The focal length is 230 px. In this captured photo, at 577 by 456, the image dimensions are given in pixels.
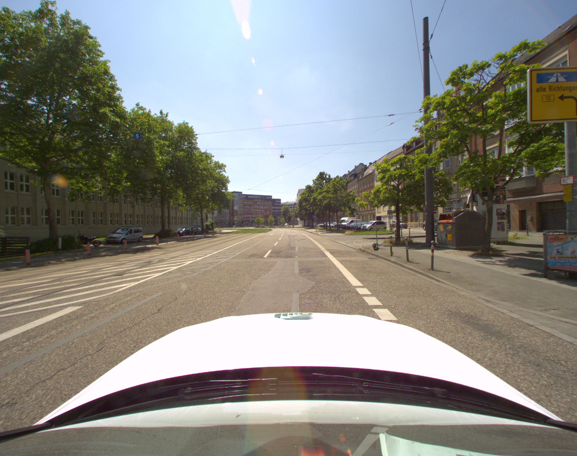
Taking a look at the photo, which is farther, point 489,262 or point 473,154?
point 473,154

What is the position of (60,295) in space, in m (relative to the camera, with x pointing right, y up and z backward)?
(-5.11, -1.48, -5.31)

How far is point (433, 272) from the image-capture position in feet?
22.4

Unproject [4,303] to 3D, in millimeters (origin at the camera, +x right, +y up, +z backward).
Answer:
(-5812, -1530, -4875)

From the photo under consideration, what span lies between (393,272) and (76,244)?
2451 cm

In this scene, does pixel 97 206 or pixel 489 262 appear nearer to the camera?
pixel 489 262

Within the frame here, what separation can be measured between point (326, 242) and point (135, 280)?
14.4 metres

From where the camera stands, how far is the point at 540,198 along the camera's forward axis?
20.3 meters

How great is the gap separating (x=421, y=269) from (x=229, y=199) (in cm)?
5257

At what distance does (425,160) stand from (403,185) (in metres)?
3.33

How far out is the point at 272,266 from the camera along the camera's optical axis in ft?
28.0

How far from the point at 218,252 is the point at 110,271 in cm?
519

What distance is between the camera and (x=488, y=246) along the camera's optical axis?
11.2 metres

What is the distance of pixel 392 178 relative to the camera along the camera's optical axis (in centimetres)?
1391

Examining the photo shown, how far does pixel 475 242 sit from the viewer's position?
10700 mm

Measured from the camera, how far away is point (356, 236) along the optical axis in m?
24.0

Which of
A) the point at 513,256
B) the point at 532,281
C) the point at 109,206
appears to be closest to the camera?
the point at 532,281

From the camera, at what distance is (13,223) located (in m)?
26.3

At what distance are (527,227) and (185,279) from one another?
105ft

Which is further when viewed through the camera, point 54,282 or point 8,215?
point 8,215

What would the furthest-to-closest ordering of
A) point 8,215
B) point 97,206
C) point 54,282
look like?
1. point 97,206
2. point 8,215
3. point 54,282

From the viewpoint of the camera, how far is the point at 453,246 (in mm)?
10769

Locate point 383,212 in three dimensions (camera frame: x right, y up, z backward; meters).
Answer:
(23.84, 3.98, -58.36)
